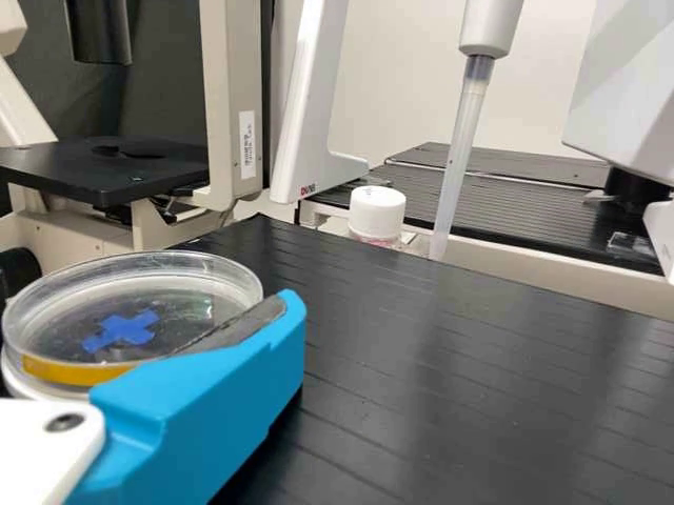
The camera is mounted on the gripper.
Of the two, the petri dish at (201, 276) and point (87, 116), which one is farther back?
Point (87, 116)
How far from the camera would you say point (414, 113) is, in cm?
~105.1 centimetres
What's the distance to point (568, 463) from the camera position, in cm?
~14.6 centimetres
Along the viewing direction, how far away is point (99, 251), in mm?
~404 millimetres
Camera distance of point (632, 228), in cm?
~38.6 centimetres
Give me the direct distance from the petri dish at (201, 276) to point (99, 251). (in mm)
~231 millimetres
